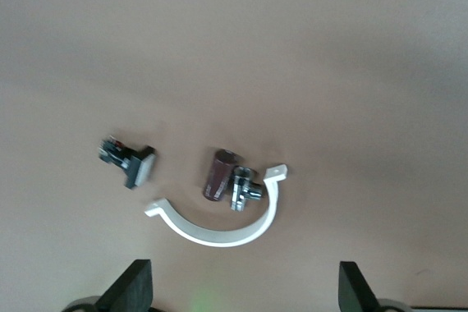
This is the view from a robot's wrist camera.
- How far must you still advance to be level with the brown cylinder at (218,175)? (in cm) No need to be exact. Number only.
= 22
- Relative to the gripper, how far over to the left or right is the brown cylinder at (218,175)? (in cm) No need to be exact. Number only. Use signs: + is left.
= +5
